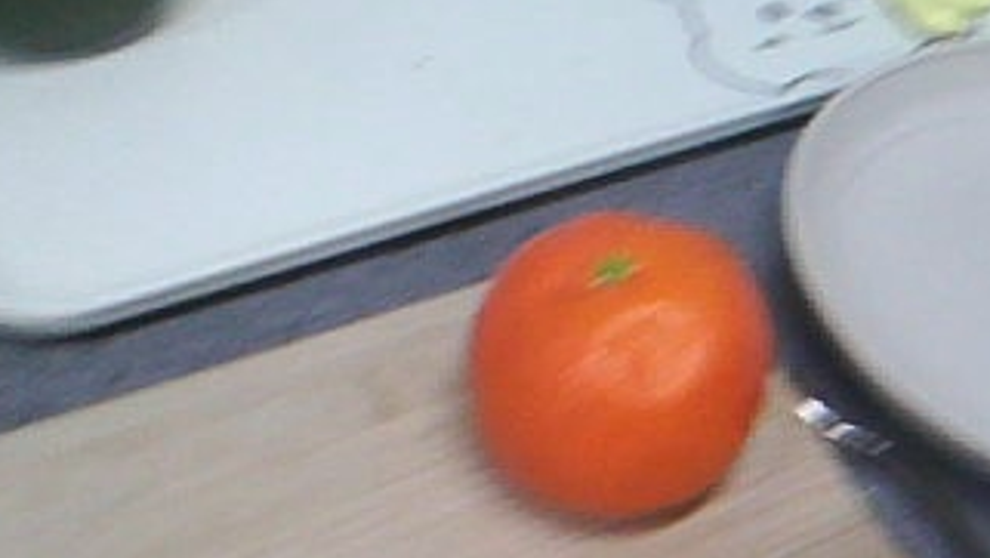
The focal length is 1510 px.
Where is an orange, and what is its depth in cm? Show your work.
Position in the image: (624, 325)
Endpoints: (580, 516), (654, 220)
Size in pixels = √((654 - 580)² + (516 - 220)²) = 305 px
True size ≈ 7.1 cm
Depth = focal length × true size / size in pixels = 1510 × 7.1 / 305 = 35.2 cm
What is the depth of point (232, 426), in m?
0.367
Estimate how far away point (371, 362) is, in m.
0.387
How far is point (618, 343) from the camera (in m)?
0.330
